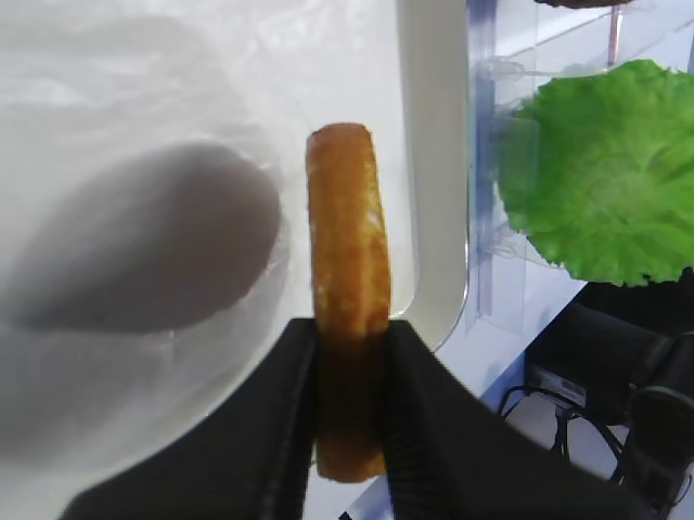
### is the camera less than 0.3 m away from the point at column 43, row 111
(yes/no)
Yes.

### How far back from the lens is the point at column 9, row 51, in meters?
0.129 m.

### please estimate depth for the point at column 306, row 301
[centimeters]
22.8 cm.

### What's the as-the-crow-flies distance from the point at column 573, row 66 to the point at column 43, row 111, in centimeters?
31.1 cm.

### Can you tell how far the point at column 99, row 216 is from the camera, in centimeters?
15.6 cm.

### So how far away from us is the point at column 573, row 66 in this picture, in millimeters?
342 mm.

